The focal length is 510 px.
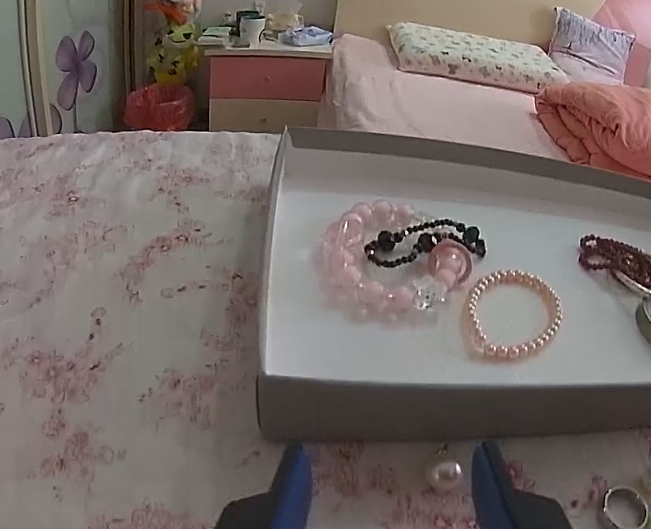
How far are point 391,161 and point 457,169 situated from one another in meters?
0.045

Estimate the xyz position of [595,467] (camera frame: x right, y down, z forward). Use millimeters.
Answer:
(105, 78, 168)

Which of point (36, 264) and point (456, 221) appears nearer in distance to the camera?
point (36, 264)

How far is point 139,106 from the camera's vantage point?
174.2cm

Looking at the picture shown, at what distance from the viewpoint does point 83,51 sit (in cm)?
153.4

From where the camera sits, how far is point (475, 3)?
1884 millimetres

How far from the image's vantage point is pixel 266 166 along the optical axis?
0.344 m

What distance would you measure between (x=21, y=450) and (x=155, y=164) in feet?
0.747

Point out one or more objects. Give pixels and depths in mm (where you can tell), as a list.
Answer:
- pink nightstand (268, 80): 1806 mm
- grey tray (527, 402): 162 mm
- bed (476, 99): 1503 mm
- silver ring (624, 507)
- black bead string (419, 245)
- single pearl earring (445, 475): 157 mm

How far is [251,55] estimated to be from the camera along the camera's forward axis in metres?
1.747

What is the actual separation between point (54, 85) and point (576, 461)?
1653 mm

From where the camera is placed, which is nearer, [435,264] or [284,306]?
[284,306]

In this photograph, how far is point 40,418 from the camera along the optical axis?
0.554 feet

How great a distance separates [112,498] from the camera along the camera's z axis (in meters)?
0.147

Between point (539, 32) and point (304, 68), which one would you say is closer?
point (304, 68)

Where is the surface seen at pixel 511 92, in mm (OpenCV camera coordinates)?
(631, -623, 1639)

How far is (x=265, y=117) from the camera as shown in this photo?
1896 millimetres

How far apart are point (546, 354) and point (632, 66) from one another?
239.6 cm
